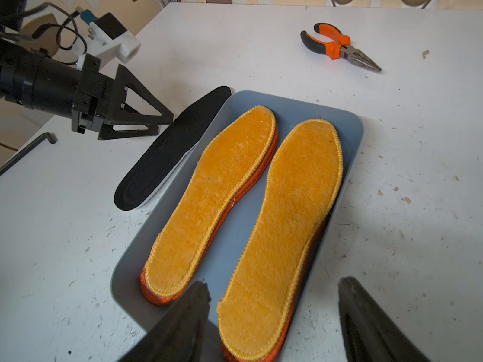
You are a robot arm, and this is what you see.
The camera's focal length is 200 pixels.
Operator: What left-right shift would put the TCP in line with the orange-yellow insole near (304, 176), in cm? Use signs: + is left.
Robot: -3.6
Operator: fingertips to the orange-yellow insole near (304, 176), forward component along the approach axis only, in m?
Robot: 0.133
